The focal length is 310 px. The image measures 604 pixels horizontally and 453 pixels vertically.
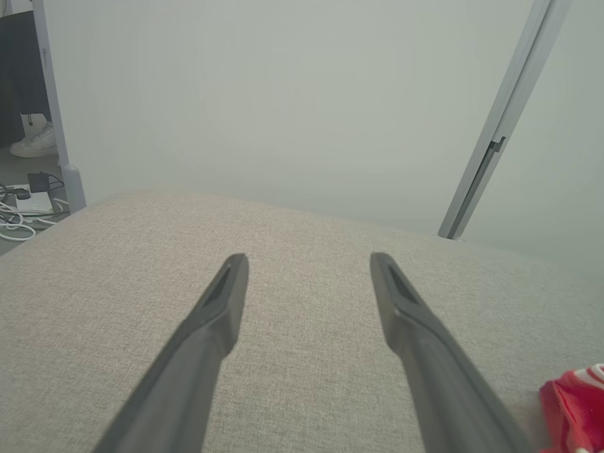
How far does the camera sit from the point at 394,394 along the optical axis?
8.73 inches

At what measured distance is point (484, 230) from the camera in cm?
77.2

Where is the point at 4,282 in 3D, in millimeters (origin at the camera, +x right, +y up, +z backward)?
(-268, -51, -281)

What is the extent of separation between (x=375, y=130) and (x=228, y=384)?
1.953 ft

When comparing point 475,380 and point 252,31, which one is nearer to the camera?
point 475,380

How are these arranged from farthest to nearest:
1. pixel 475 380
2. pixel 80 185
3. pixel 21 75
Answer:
pixel 21 75 > pixel 80 185 > pixel 475 380

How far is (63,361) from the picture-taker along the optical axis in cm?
21.7

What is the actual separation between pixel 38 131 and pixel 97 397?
188.7 cm

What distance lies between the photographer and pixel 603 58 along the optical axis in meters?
0.557

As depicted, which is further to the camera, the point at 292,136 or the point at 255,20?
the point at 292,136

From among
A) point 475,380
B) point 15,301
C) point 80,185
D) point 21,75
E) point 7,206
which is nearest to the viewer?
point 475,380

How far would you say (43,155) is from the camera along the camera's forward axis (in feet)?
5.169

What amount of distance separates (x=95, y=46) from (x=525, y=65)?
34.83 inches

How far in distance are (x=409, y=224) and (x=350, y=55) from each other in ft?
1.364

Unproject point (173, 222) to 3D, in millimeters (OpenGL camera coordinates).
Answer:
(-162, 5, -400)

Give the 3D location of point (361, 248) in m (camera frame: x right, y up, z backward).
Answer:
(0.076, -0.029, -0.396)

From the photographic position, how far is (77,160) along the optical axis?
2.552 feet

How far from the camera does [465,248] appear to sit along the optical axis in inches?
17.79

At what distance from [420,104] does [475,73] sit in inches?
4.66

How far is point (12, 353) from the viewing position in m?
0.219

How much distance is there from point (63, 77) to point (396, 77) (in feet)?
2.358

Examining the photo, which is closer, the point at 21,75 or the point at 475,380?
the point at 475,380

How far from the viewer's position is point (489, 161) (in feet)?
2.258
